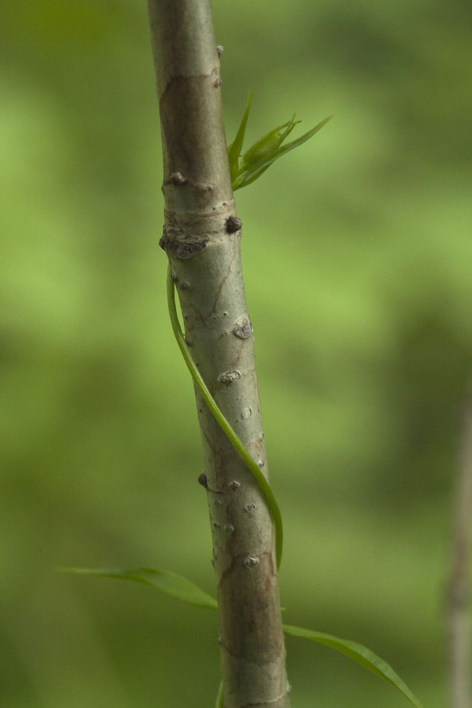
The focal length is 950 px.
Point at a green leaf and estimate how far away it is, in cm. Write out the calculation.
Location: (154, 580)
Edges: (60, 567), (215, 600)
Size in pixels = √((215 − 60)² + (600 − 567)²) = 158 px
True size ≈ 4.5 cm
Depth = focal length × true size ÷ size in pixels = 950 × 4.5 ÷ 158 = 27.1 cm
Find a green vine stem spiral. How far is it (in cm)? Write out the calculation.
Location: (222, 420)
Edges: (169, 263), (278, 569)
Size in pixels = √((278 − 169)² + (569 − 263)²) = 325 px
True size ≈ 7.9 cm
Depth = focal length × true size ÷ size in pixels = 950 × 7.9 ÷ 325 = 23.1 cm
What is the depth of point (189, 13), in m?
0.21
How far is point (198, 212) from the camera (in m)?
0.22
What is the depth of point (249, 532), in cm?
23.9
